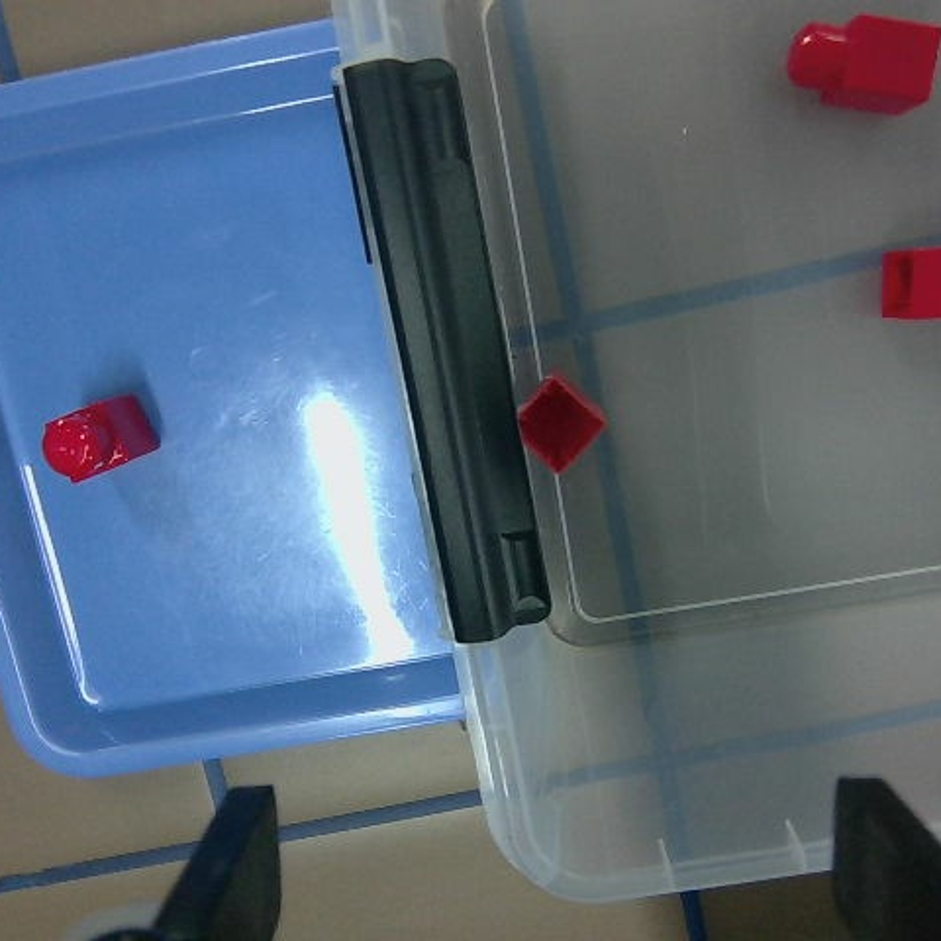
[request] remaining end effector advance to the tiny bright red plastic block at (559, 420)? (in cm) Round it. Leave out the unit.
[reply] 24
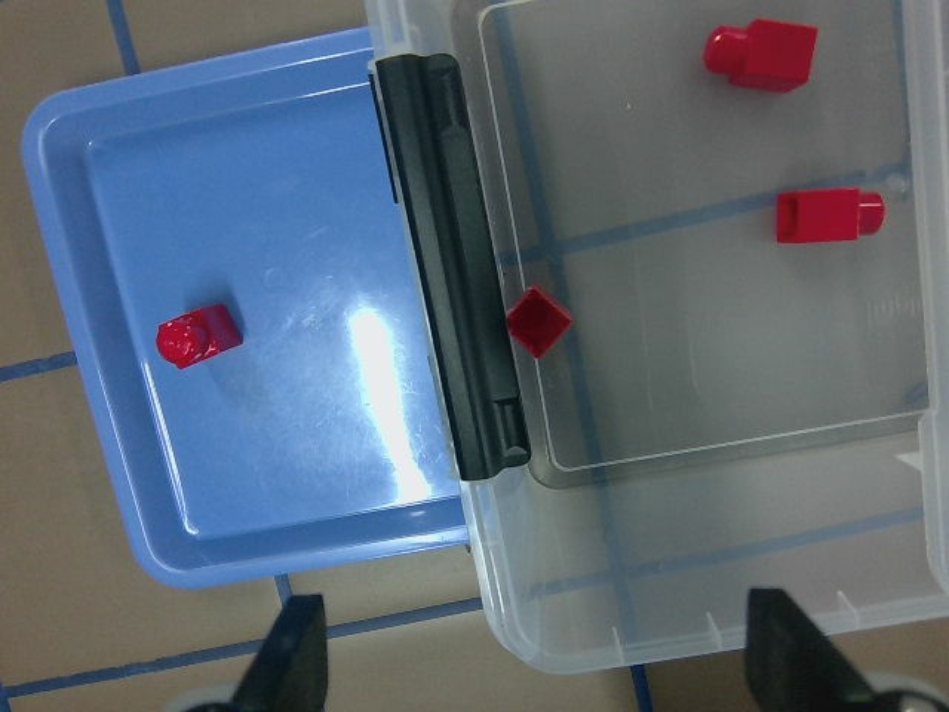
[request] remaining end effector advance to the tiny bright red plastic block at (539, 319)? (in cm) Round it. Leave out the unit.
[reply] 25
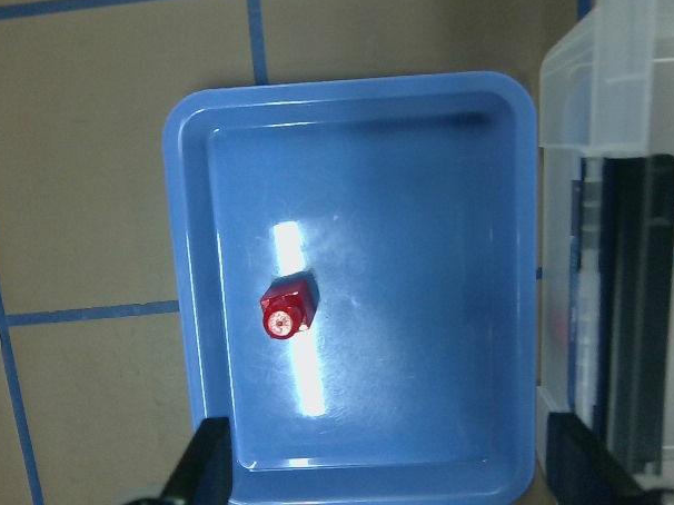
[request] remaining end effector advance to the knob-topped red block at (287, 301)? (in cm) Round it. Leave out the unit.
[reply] 20
